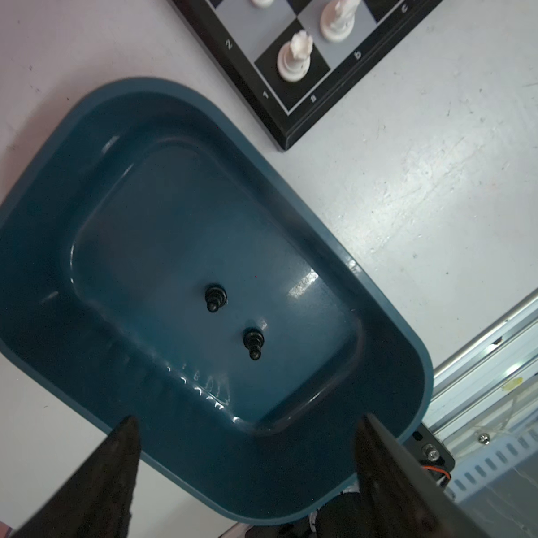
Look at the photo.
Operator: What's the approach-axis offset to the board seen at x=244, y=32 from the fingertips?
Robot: That'd be 14.0 centimeters.
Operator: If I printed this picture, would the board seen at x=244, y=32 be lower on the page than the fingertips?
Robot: No.
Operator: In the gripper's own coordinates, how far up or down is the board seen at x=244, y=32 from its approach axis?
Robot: It's 12.0 centimeters up.
